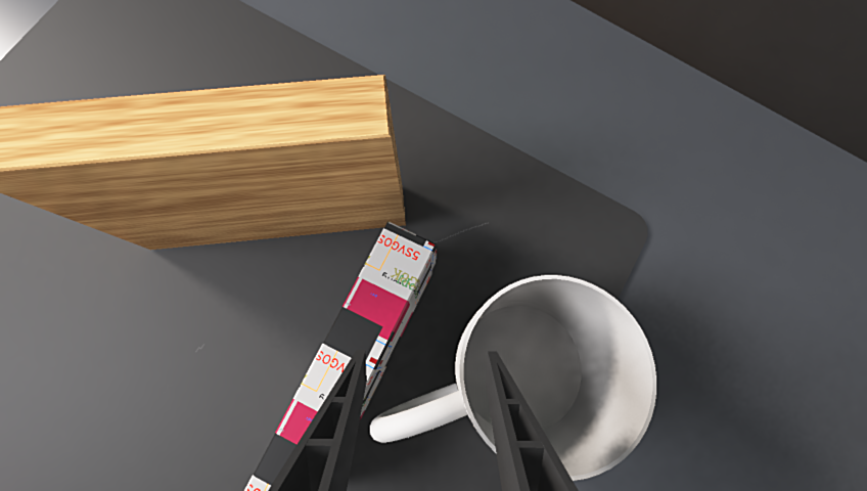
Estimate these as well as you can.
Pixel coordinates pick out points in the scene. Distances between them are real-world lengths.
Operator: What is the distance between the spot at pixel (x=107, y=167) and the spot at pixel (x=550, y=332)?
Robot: 21.2 centimeters.
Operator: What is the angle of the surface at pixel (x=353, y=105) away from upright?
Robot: 90 deg.
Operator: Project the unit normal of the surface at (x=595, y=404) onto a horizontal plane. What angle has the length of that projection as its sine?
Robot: 87 deg.
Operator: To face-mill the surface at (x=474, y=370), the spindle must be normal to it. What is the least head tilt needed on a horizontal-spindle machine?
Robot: 90 deg.
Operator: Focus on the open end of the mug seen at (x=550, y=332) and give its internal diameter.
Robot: 7.2 centimeters.
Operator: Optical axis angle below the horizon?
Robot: 76 deg.
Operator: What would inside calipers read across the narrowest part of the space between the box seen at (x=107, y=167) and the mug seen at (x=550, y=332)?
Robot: 6.4 centimeters.
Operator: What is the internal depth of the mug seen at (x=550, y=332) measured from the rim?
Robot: 7.1 centimeters.
